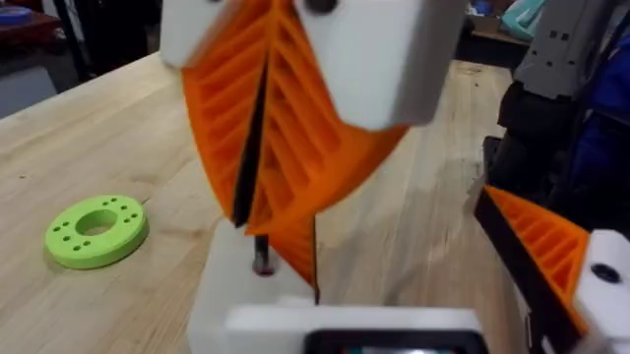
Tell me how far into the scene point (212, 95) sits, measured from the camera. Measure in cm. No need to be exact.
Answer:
Close to 13 cm.
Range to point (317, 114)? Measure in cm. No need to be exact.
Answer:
Maybe 11 cm.
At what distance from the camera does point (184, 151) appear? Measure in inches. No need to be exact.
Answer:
Somewhere near 20 in.
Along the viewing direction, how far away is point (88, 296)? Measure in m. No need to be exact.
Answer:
The depth is 0.32 m.
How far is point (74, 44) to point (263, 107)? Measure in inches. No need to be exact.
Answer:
That's roughly 96 in.
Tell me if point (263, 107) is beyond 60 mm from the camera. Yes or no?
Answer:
Yes
